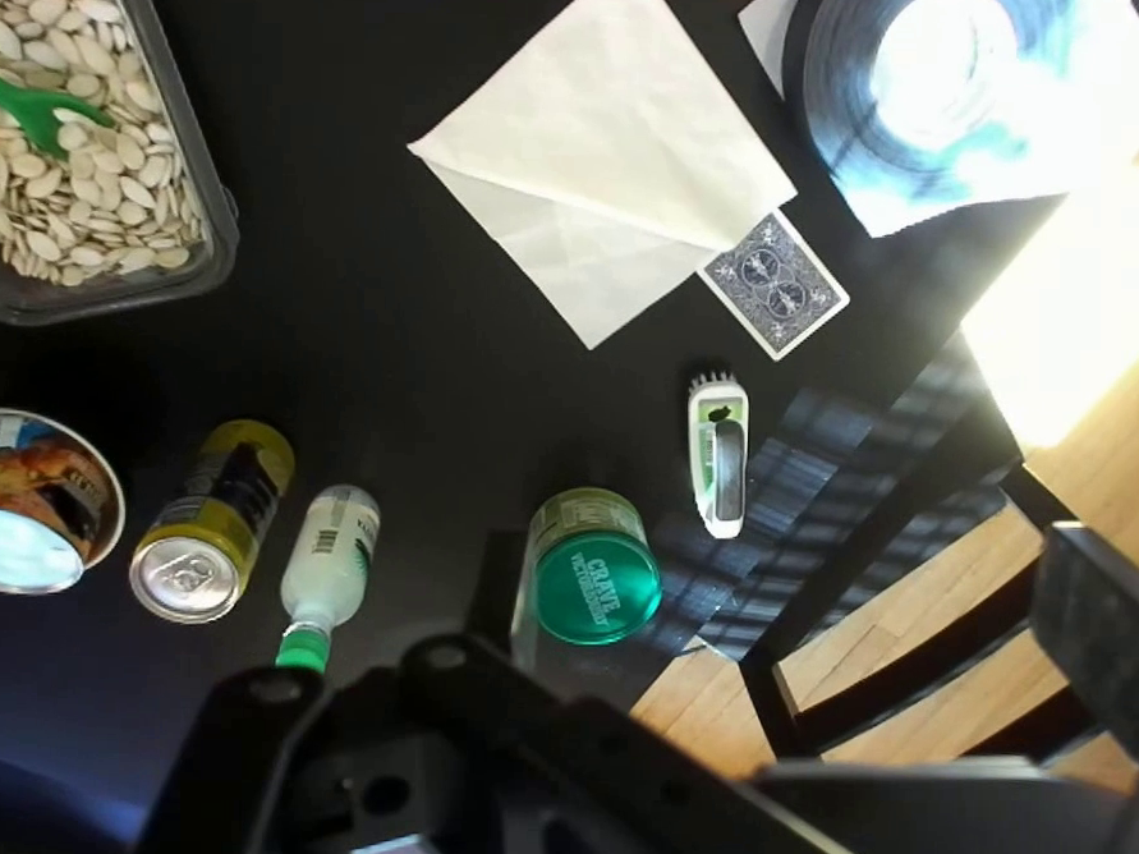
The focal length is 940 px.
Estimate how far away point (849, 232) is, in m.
0.592
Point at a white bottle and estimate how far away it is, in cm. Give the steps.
Location: (329, 572)
Endpoints: (286, 568), (364, 587)
Size in pixels = sqrt((364 - 286)**2 + (587 - 568)**2) = 80 px
True size ~ 4.8 cm
Distance from the camera = focal length * true size / size in pixels = 940 * 4.8 / 80 = 56.4 cm
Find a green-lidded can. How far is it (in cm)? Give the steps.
Location: (595, 574)
Endpoints: (590, 487), (598, 644)
Size in pixels = sqrt((598 - 590)**2 + (644 - 487)**2) = 157 px
True size ~ 10.6 cm
Distance from the camera = focal length * true size / size in pixels = 940 * 10.6 / 157 = 63.5 cm
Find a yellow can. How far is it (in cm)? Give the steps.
Location: (197, 549)
Endpoints: (177, 497), (258, 549)
Size in pixels = sqrt((258 - 177)**2 + (549 - 497)**2) = 96 px
True size ~ 5.1 cm
Distance from the camera = focal length * true size / size in pixels = 940 * 5.1 / 96 = 49.9 cm
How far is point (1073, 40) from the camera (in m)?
0.513
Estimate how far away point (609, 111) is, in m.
0.542
